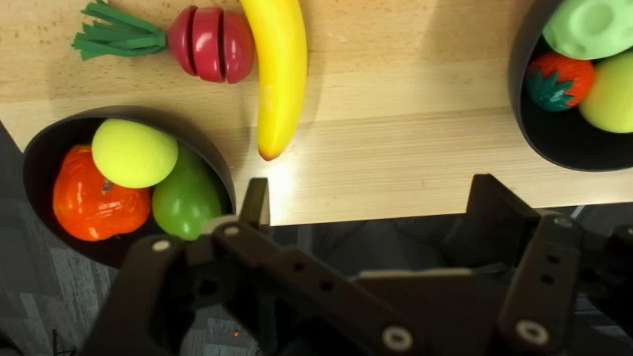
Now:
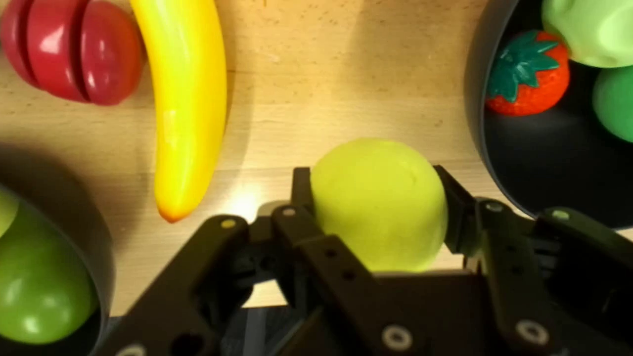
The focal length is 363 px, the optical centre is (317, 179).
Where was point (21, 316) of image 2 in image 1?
[181, 221]
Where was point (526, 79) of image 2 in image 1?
moved
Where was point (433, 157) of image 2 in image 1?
[463, 108]
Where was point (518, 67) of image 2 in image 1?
moved
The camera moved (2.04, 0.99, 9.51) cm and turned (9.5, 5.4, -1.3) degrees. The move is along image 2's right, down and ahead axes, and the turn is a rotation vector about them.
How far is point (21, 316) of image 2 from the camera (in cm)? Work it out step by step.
Same point in image 1: (181, 221)
Lens distortion: small
Without the rotation = (181, 221) rotated by (-9.5, -5.4, 1.3) degrees = (133, 283)
Shift in x = 133 - 21 = 112 px
Pixels from centre = 133 - 317 = -184 px
Depth = (focal length · move right - pixels from centre · move ahead) / shift = (363 · 2.04 - (-184) · 9.51) / 112 = (740.52 - (-1749.84)) / 112 = 2490.36 / 112 = 22.2 cm
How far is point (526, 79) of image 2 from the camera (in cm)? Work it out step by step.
Same point in image 1: it moved, so can't triangulate
Estimated depth ≈ 21.3 cm
